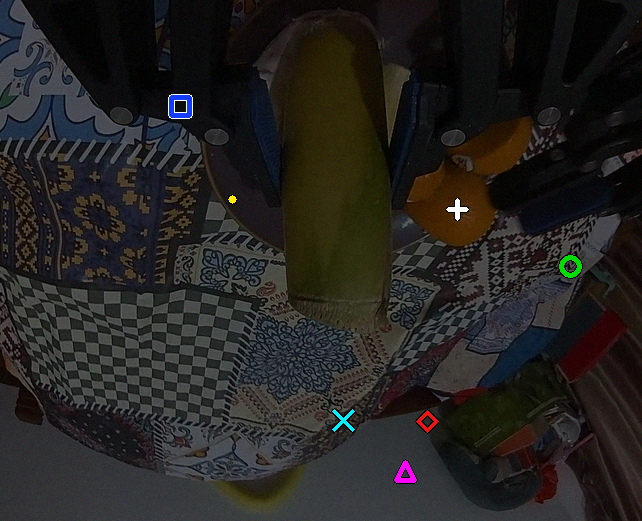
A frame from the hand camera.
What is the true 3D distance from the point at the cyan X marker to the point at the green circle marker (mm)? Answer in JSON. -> {"estimate_mm": 389}
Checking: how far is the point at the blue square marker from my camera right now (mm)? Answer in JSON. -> {"estimate_mm": 66}
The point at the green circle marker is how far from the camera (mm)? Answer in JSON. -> {"estimate_mm": 335}
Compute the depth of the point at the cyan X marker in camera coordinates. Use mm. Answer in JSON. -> {"estimate_mm": 436}
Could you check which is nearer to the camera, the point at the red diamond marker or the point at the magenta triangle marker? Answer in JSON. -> {"estimate": "point at the magenta triangle marker"}
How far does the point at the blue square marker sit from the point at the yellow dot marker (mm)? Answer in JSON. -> {"estimate_mm": 113}
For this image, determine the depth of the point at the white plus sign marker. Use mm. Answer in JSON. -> {"estimate_mm": 171}
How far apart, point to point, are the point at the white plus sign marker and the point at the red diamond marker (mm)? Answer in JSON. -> {"estimate_mm": 1632}
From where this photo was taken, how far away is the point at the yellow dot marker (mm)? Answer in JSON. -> {"estimate_mm": 177}
